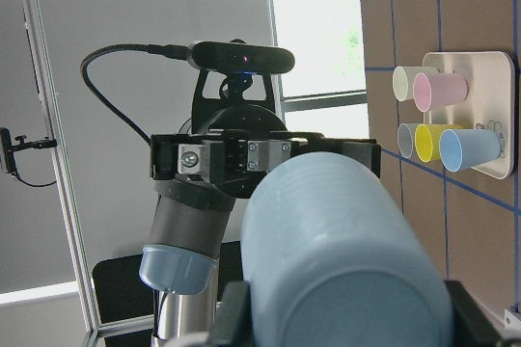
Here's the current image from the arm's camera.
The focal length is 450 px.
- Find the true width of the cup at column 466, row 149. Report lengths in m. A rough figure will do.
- approx. 0.07 meters
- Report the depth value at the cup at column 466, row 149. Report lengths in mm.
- approx. 758 millimeters
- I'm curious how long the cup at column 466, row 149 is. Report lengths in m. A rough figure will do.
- approx. 0.10 meters
